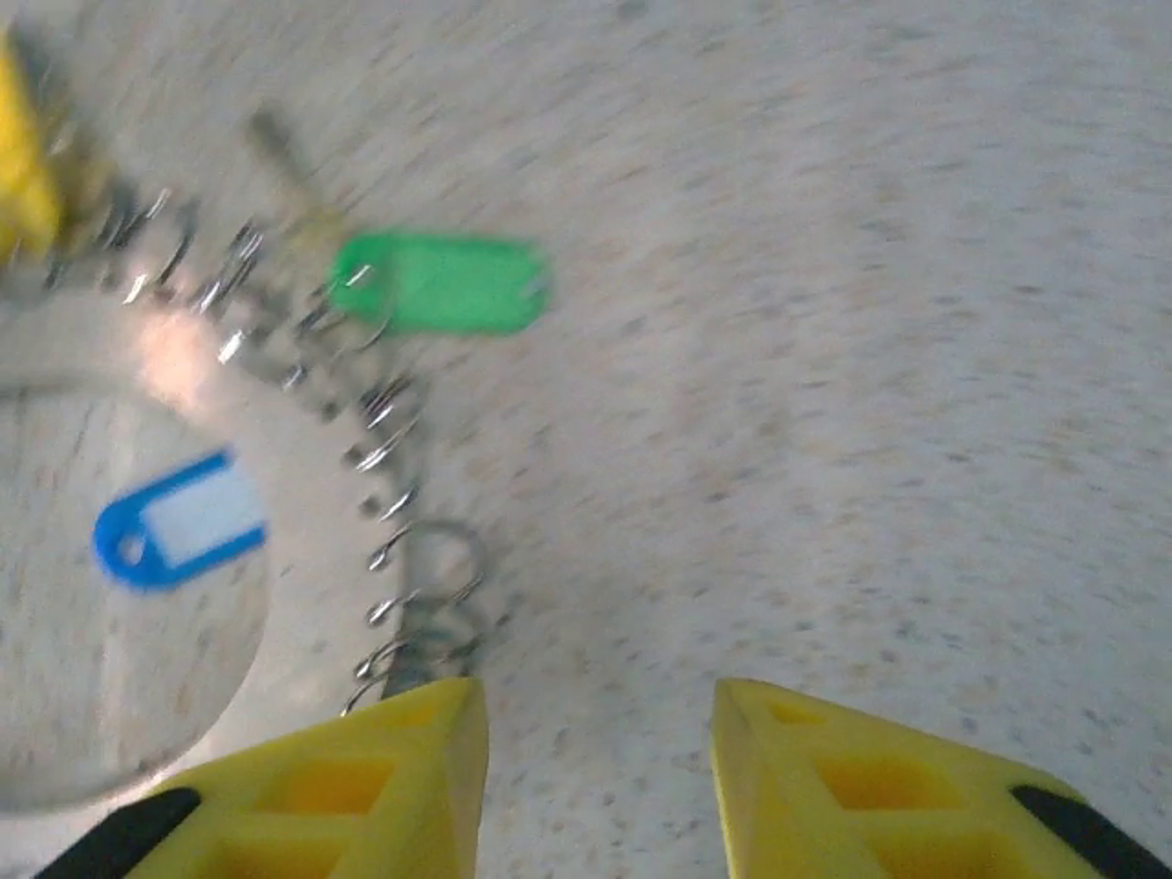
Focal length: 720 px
- How wide do my fingers need to spread to hold the green key? Use centimeters. Number only.
= 2.3
- Let me know the length of the green key. Use centimeters. Number only.
= 4.9
- Along the viewing direction, how far away is the green key? Use centimeters. Number only.
= 16.2
